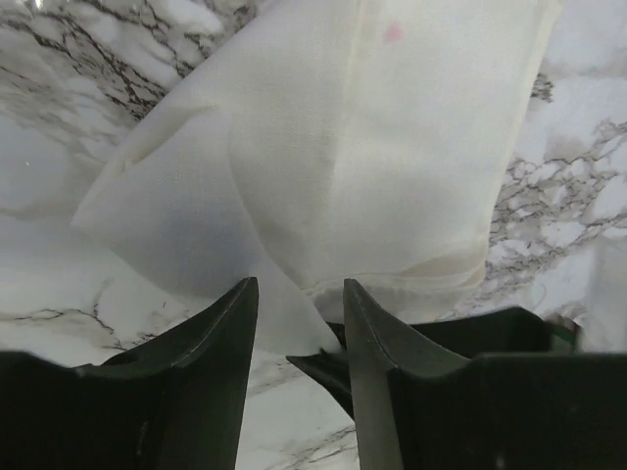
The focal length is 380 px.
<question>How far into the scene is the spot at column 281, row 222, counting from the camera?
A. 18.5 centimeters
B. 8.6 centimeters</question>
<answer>A</answer>
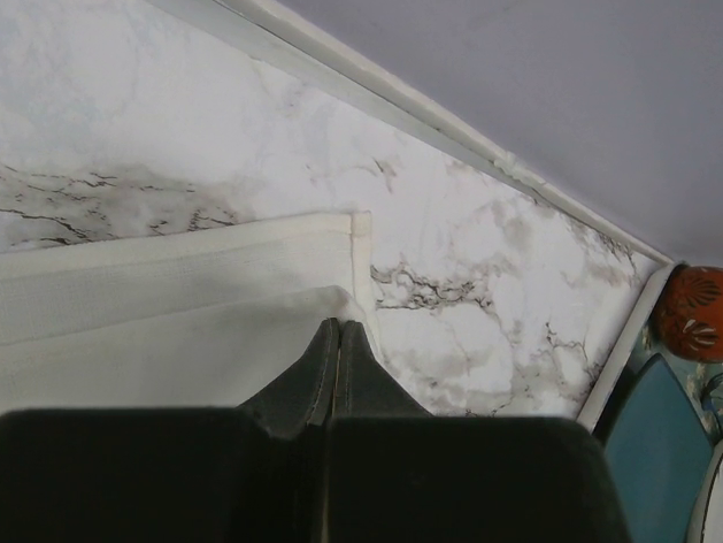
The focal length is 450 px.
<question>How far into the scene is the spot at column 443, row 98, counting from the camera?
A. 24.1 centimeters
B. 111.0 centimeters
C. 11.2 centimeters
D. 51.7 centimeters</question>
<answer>A</answer>
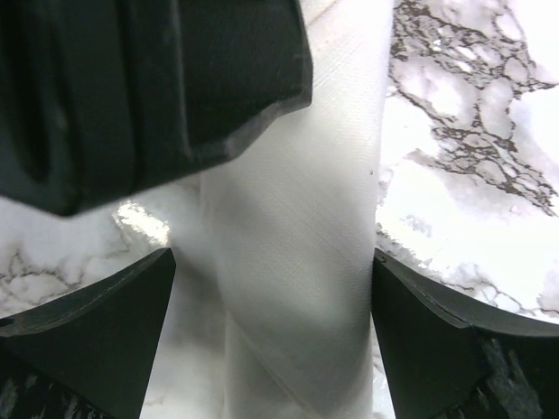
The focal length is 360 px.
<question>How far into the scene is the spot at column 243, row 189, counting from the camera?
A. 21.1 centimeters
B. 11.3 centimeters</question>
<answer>B</answer>
